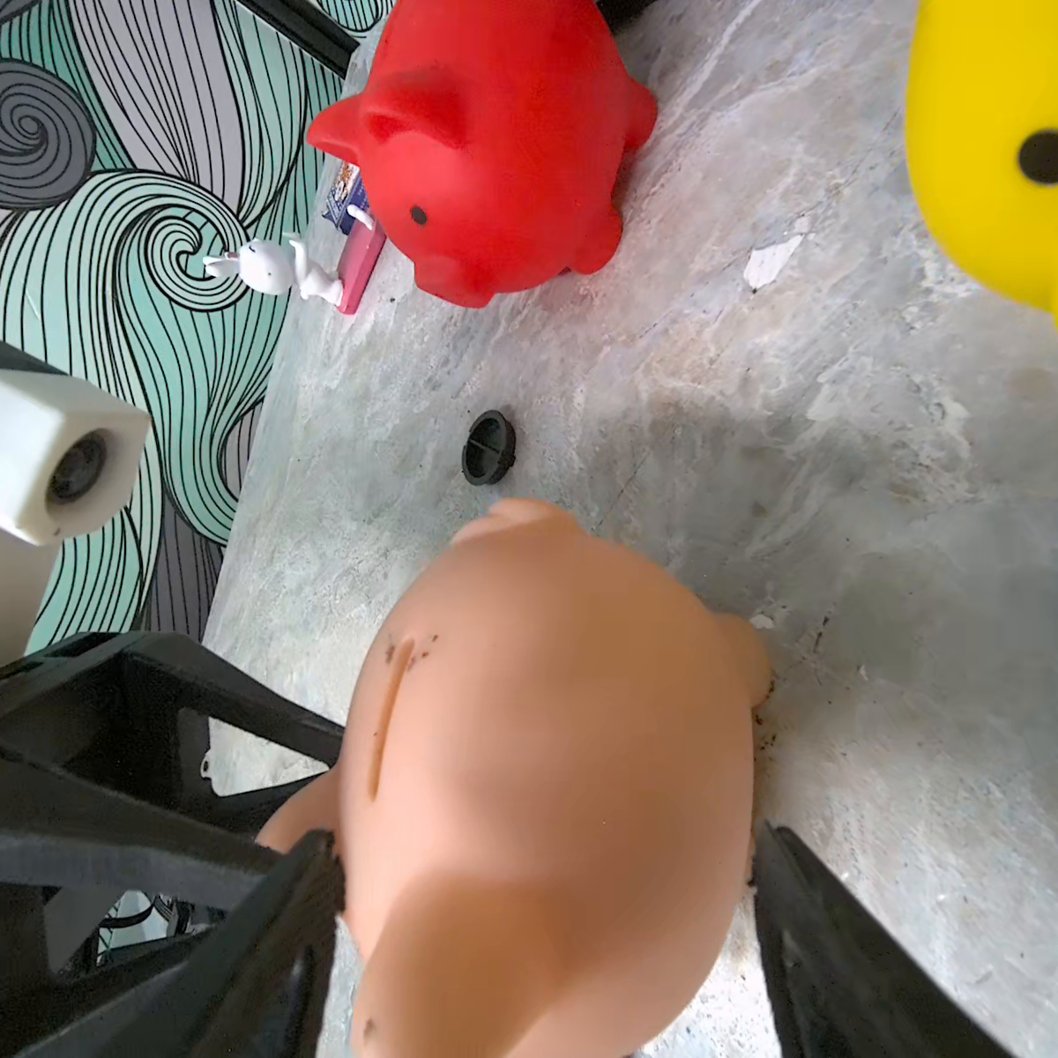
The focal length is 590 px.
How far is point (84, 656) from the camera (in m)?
0.169
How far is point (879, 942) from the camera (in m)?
0.068
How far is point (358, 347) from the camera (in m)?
0.449
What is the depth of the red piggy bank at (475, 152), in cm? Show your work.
Actual size ≈ 10.6 cm
Edge pixels: (382, 224), (615, 46)
Apparent size = √((615 - 382)² + (224 - 46)²) = 293 px
Distance from the camera = focal length · actual size / apparent size = 590 · 10.6 / 293 = 21.3 cm
